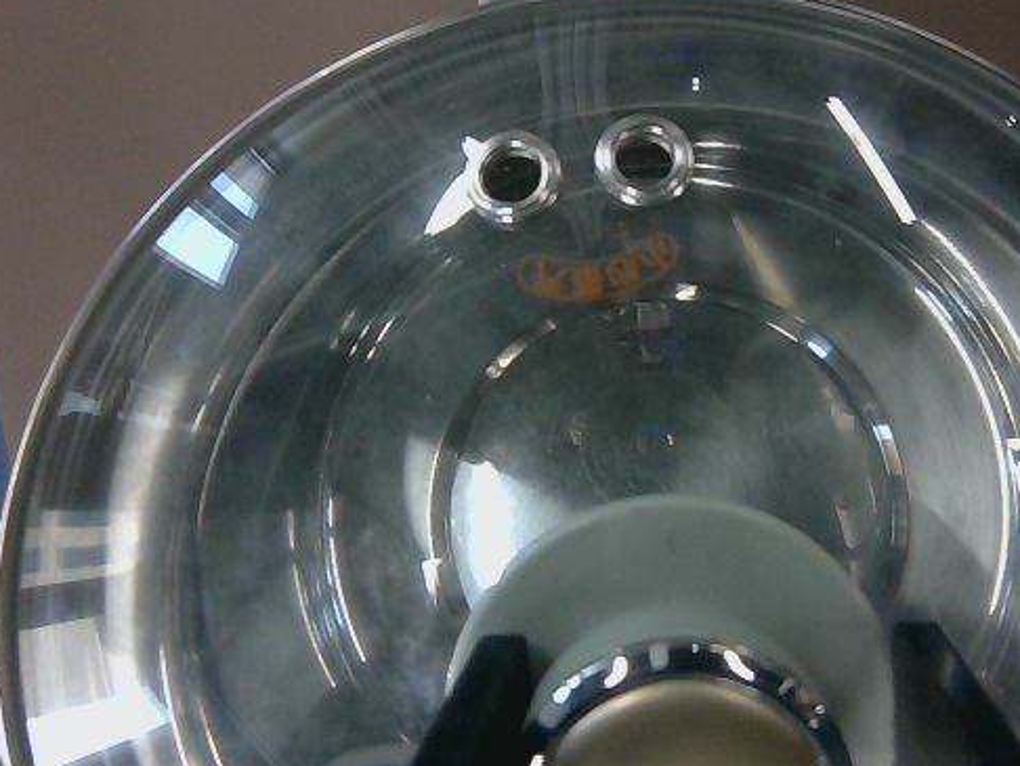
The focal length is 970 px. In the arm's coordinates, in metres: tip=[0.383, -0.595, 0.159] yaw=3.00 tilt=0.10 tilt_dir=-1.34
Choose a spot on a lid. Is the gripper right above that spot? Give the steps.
Lid: pixel (567, 252)
Going straight down, the gripper lands at: (703, 672)
Gap right in the image ~ -0.029 m
Gap up in the image ~ 0.075 m
Image right, in the arm's axes = (cos(yaw), sin(yaw)) = (cos(3.00), sin(3.00)) = (-0.990, 0.141)
Image up, in the arm's axes = (-sin(yaw), cos(yaw)) = (-0.141, -0.990)
Move = gap right * image right + gap up * image up = -0.029 * (-0.990, 0.141) + 0.075 * (-0.141, -0.990) = (0.018, -0.078) m
New position = tip + move = (0.383, -0.595) + (0.018, -0.078) = (0.401, -0.673) m
Length of the move = sqrt(0.018**2 + (-0.078)**2) = 0.080 m
Lined up (within 0.02 m)? 0.080 >= 0.02, so no
